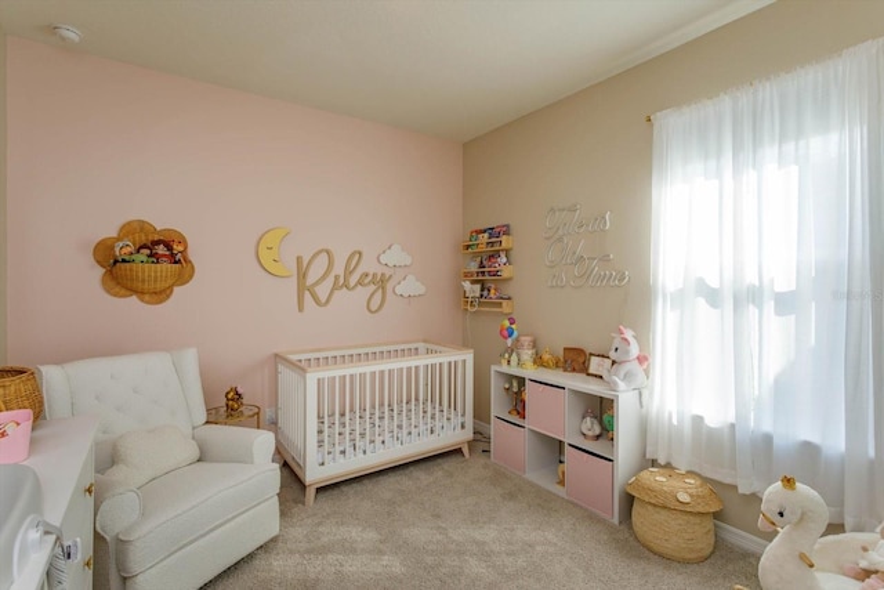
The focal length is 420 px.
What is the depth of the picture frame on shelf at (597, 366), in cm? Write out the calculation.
Edge pixels: (587, 364), (612, 364)
Physical span ≈ 15.6 cm
Span in the image = 612 − 587 = 25 px
Distance = focal length × physical span ÷ span in the image = 420 × 15.6 ÷ 25 = 262.1 cm
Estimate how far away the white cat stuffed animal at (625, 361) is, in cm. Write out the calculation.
Edge pixels: (623, 325), (623, 390)
Physical span ≈ 36.1 cm
Span in the image = 390 − 325 = 65 px
Distance = focal length × physical span ÷ span in the image = 420 × 36.1 ÷ 65 = 233.3 cm
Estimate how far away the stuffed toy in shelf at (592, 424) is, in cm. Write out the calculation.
Edge pixels: (589, 408), (589, 440)
Physical span ≈ 18.8 cm
Span in the image = 440 − 408 = 32 px
Distance = focal length × physical span ÷ span in the image = 420 × 18.8 ÷ 32 = 246.8 cm
